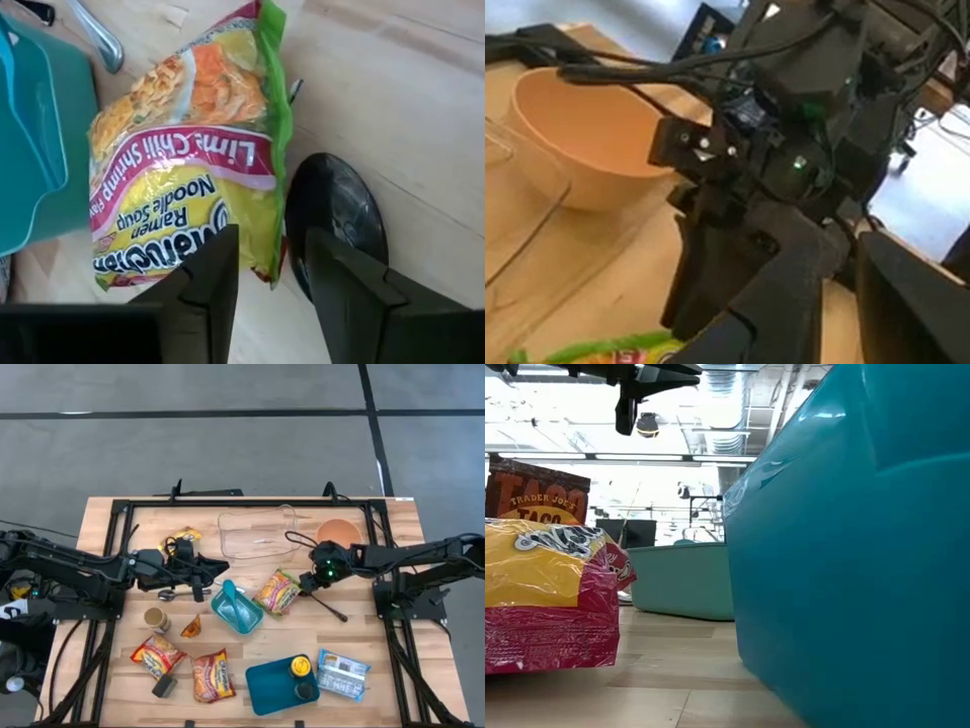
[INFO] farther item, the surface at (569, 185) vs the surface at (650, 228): The surface at (650, 228).
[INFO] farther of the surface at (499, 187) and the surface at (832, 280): The surface at (832, 280).
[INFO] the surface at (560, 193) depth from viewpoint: 19.2 inches.
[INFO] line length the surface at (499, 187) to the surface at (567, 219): 2.4 inches.
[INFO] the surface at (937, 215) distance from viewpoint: 118.8 inches.
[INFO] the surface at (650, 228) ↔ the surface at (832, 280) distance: 8.2 inches.
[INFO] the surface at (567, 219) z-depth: 20.8 inches.
